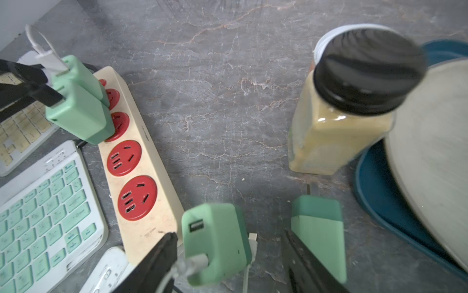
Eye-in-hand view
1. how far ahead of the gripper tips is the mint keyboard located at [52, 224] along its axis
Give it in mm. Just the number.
59
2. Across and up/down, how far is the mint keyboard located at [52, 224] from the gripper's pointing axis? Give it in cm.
left by 19.2, down by 6.2
